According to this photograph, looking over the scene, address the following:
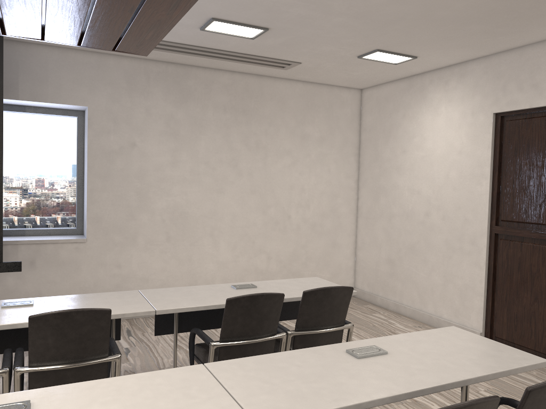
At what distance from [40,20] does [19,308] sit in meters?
1.69

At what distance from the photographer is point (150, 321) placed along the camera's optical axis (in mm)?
5271

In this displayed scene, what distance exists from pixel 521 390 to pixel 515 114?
250 centimetres

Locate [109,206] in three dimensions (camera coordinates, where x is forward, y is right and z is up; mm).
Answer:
(5208, -1806, -18)

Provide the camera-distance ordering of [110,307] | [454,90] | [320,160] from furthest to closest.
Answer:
[320,160], [454,90], [110,307]

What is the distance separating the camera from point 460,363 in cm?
215

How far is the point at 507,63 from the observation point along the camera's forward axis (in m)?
4.58

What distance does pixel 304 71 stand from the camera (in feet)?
18.6

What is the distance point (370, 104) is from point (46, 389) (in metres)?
5.55

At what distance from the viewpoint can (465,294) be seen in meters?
5.01

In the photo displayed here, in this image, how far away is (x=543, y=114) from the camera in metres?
4.31

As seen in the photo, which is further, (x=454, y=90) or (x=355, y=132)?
(x=355, y=132)

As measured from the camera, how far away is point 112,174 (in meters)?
5.21

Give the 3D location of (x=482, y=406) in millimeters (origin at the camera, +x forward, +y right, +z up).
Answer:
(1457, 646, -623)

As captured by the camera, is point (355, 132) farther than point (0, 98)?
Yes

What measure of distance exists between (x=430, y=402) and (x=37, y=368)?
266cm

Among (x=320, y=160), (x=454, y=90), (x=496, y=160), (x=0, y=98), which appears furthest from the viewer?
(x=320, y=160)

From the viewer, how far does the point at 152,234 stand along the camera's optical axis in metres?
5.44

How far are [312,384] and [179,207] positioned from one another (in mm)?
3949

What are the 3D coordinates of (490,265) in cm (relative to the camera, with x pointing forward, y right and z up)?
(478, 220, -61)

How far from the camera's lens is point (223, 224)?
5818 millimetres

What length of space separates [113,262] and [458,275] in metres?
3.78

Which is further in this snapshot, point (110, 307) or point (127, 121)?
point (127, 121)
